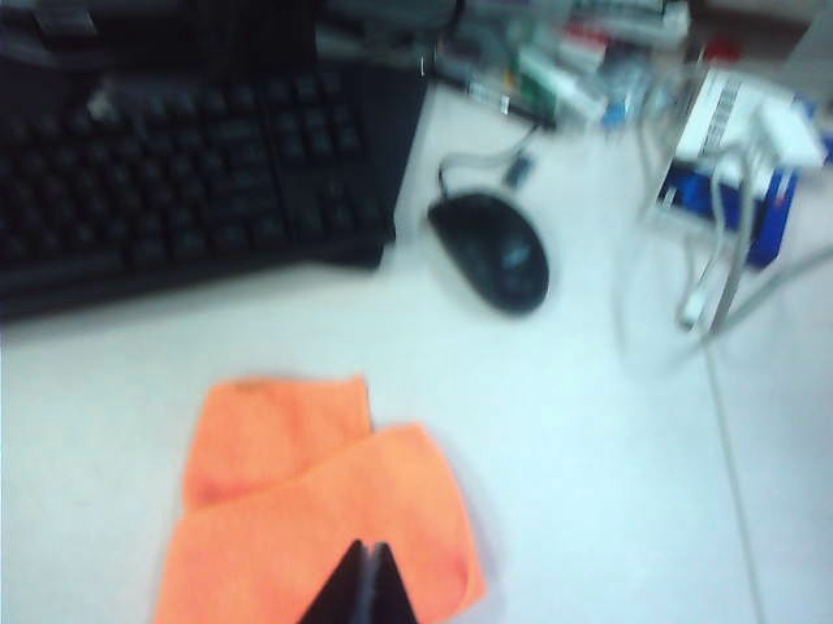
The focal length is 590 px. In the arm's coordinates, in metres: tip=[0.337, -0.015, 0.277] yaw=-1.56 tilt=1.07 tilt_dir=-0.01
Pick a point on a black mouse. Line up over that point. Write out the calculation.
Black mouse: at (492, 243)
Going straight down, the gripper lands: below the image
Error right in the image ≈ 0.062 m
Error up in the image ≈ 0.235 m
Image right, in the arm's axes = (cos(yaw), sin(yaw)) = (cos(-1.56), sin(-1.56)) = (0.011, -1.000)
Image up, in the arm's axes = (-sin(yaw), cos(yaw)) = (1.000, 0.011)
Move = error right * image right + error up * image up = 0.062 * (0.011, -1.000) + 0.235 * (1.000, 0.011) = (0.236, -0.059) m
Goal = tip + move = (0.337, -0.015) + (0.236, -0.059) = (0.573, -0.074) m
Distance to move = sqrt(0.236^2 + (-0.059)^2) = 0.243 m
Lined up before moving (within 0.02 m)? 0.243 >= 0.02, so no
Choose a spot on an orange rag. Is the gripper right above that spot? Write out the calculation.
Orange rag: at (290, 480)
Going straight down, the gripper lands: below the image
Error right in the image ≈ -0.051 m
Error up in the image ≈ 0.075 m
Image right, in the arm's axes = (cos(yaw), sin(yaw)) = (cos(-1.56), sin(-1.56)) = (0.011, -1.000)
Image up, in the arm's axes = (-sin(yaw), cos(yaw)) = (1.000, 0.011)
Move = error right * image right + error up * image up = -0.051 * (0.011, -1.000) + 0.075 * (1.000, 0.011) = (0.074, 0.052) m
Goal = tip + move = (0.337, -0.015) + (0.074, 0.052) = (0.411, 0.037) m
Distance to move = sqrt(0.074^2 + 0.052^2) = 0.090 m
Lined up (within 0.02 m)? 0.090 >= 0.02, so no
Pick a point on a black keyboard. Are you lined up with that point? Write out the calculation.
Black keyboard: at (184, 187)
Going straight down, the gripper lands: below the image
Error right in the image ≈ -0.140 m
Error up in the image ≈ 0.250 m
Image right, in the arm's axes = (cos(yaw), sin(yaw)) = (cos(-1.56), sin(-1.56)) = (0.011, -1.000)
Image up, in the arm's axes = (-sin(yaw), cos(yaw)) = (1.000, 0.011)
Move = error right * image right + error up * image up = -0.140 * (0.011, -1.000) + 0.250 * (1.000, 0.011) = (0.248, 0.143) m
Goal = tip + move = (0.337, -0.015) + (0.248, 0.143) = (0.585, 0.128) m
Distance to move = sqrt(0.248^2 + 0.143^2) = 0.286 m
Lined up (within 0.02 m)? 0.286 >= 0.02, so no
